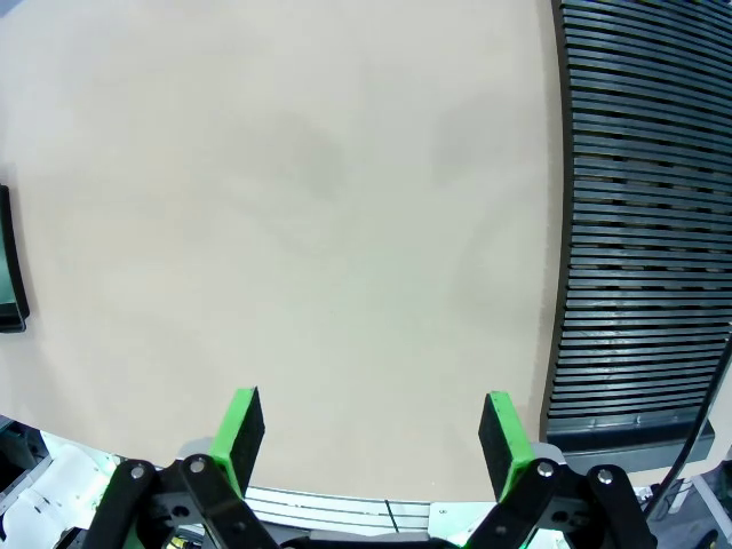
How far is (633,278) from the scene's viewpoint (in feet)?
0.871

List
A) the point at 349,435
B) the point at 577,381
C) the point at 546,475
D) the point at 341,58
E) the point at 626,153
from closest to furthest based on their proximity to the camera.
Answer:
1. the point at 546,475
2. the point at 626,153
3. the point at 341,58
4. the point at 577,381
5. the point at 349,435

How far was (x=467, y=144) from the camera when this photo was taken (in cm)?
27.9

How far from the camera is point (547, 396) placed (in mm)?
310

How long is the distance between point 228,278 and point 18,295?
0.308 m

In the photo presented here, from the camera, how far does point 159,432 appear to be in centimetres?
40.0

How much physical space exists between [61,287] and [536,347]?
19.12 inches

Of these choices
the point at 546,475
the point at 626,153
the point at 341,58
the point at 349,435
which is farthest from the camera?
the point at 349,435

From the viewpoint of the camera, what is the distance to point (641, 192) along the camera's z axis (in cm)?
24.8

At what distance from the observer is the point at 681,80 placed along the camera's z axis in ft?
0.708

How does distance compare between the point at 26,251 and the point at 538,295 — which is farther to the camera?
the point at 26,251

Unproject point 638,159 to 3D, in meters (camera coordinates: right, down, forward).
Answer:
(0.198, -0.091, 0.242)

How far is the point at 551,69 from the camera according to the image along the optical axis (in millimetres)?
253

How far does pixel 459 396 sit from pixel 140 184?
33.7cm

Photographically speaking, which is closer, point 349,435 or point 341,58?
point 341,58

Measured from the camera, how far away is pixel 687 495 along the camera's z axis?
4.217 feet

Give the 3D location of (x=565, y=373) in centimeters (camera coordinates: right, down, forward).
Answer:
(15.8, 7.1, 29.3)

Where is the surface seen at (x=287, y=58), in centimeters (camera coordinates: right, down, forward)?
(-6.0, -17.2, 27.6)

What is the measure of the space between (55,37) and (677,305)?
65.3cm

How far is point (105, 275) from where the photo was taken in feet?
1.156

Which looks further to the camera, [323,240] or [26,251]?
[26,251]

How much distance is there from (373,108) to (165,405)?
35.4cm

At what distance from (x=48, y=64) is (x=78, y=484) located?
2.350 feet
